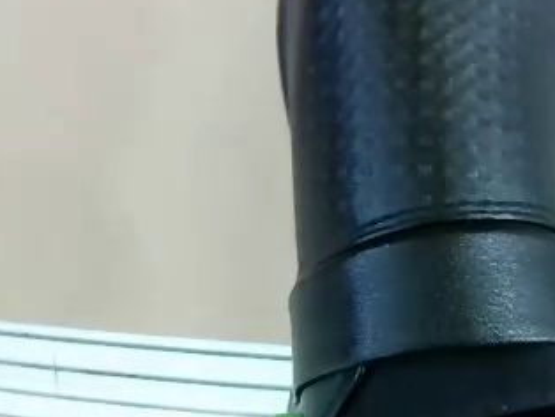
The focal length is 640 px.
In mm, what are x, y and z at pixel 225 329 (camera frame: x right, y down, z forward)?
(-32, 72, 380)

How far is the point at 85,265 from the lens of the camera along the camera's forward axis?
0.375 meters

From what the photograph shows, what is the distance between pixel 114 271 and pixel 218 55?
141 millimetres

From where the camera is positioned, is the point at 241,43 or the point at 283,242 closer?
the point at 241,43

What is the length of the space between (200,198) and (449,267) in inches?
10.55

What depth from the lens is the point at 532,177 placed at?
11.1cm

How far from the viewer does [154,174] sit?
359mm

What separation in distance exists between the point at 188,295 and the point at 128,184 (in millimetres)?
75

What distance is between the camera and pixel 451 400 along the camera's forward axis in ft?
0.323

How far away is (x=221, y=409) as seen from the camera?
549 mm

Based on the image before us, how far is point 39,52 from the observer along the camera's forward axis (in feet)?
1.130

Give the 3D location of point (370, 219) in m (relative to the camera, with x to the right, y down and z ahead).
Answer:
(0.017, 0.002, 0.114)

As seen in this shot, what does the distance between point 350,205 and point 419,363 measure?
0.105ft

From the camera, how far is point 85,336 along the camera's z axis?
0.541 meters

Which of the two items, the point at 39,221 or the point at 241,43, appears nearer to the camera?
the point at 241,43

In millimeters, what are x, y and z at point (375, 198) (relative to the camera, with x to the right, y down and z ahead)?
(18, -2, 114)

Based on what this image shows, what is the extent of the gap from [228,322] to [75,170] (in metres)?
0.128

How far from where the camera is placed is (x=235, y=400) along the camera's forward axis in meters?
0.547

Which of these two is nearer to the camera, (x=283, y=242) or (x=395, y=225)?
(x=395, y=225)

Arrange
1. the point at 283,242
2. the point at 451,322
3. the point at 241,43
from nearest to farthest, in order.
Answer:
the point at 451,322
the point at 241,43
the point at 283,242

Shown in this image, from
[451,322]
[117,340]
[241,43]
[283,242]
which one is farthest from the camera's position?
[117,340]

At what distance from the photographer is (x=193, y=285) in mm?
375
